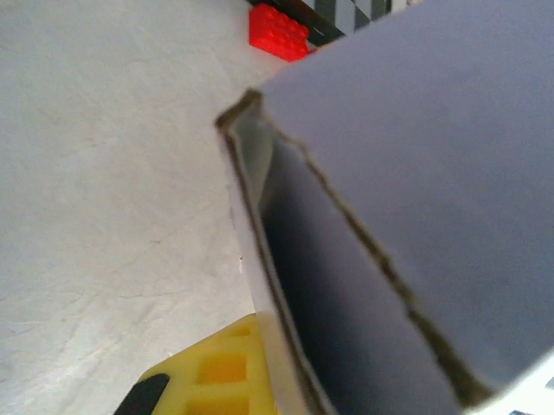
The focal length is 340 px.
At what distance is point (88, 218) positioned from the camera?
0.699ft

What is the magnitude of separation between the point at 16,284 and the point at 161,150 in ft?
0.399

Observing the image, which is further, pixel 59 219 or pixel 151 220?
pixel 151 220

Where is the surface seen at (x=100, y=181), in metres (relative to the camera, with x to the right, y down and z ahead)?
(-0.110, -0.018, 0.218)

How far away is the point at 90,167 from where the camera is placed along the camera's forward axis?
21.3cm

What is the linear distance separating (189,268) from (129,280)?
0.050m

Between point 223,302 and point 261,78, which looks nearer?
point 223,302

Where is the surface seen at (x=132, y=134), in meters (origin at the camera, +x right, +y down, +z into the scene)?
(-0.096, -0.051, 0.232)

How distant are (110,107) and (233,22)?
0.143 m

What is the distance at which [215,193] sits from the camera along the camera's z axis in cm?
29.1

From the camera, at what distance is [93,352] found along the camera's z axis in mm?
219

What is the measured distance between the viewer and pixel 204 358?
0.229 ft

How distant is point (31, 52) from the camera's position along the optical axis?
18.6 centimetres

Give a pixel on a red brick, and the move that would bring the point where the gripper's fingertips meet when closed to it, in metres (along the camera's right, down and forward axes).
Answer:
(278, 29), offset (0.005, -0.200, 0.218)

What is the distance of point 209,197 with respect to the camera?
0.940 feet

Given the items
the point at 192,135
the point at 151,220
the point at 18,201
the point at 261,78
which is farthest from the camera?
the point at 261,78

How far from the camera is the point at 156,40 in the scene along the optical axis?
0.242m

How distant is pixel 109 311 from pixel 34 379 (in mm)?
52
